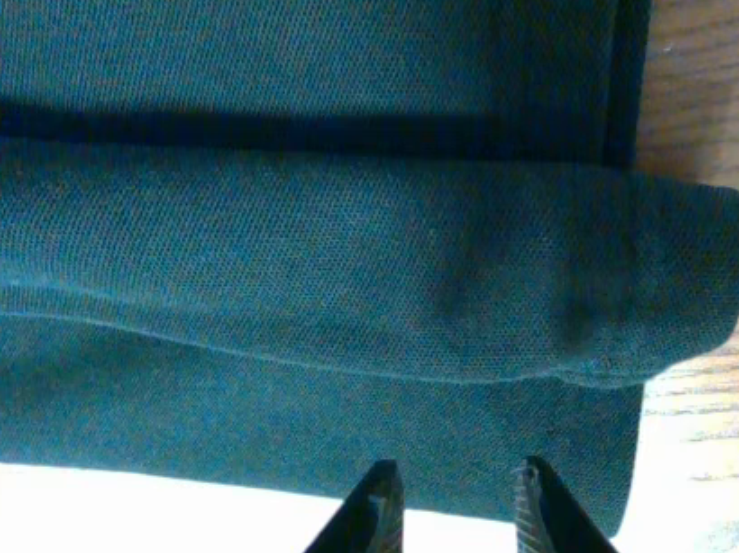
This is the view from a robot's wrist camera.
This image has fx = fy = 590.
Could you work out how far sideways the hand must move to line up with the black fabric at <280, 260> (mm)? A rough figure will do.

left: 32

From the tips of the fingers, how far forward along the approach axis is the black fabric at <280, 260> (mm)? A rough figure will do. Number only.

25

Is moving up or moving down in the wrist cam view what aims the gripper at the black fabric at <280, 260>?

up

